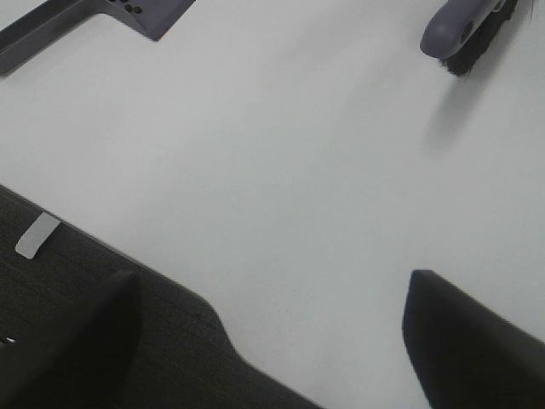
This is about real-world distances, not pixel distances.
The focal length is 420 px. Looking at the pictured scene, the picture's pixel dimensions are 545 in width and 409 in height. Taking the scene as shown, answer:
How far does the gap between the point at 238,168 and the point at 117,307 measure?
0.946 ft

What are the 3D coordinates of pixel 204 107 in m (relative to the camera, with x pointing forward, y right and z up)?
(0.417, -0.066, 0.080)

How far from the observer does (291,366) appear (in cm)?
31.3

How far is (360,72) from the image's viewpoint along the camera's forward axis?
0.45 meters

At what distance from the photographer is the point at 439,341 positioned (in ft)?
0.33

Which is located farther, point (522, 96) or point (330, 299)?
point (522, 96)

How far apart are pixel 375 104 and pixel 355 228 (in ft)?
0.46

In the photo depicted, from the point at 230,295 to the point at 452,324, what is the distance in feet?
0.84

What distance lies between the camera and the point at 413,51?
1.535 ft

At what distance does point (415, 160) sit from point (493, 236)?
9.2cm

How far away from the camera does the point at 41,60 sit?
43.5cm

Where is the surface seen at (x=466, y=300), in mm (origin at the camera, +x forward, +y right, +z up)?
(100, 45, -26)

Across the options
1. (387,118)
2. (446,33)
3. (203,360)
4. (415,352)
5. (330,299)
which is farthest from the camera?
(203,360)

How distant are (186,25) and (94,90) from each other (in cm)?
12.4

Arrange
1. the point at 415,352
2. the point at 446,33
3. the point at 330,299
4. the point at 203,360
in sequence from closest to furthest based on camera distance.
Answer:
the point at 415,352 → the point at 446,33 → the point at 330,299 → the point at 203,360

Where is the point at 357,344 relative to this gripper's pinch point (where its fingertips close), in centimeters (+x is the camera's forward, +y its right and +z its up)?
(20.0, 6.3, -8.5)

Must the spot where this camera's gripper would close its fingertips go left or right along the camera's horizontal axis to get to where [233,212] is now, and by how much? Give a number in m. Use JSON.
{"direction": "left", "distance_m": 0.034}

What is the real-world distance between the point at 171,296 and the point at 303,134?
18.9 centimetres

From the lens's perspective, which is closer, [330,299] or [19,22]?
[330,299]

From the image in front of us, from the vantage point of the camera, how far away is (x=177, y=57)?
44.5 cm

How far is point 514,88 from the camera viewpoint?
0.45 meters

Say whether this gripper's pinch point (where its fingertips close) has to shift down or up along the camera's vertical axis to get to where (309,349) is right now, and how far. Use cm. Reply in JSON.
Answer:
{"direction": "down", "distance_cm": 8.8}

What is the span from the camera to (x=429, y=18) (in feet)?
1.62

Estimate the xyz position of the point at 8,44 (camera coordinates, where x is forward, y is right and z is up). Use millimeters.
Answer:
(423, -259, 143)

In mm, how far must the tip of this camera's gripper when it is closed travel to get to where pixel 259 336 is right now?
216

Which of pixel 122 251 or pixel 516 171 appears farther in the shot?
pixel 516 171

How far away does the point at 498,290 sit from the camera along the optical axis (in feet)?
1.13
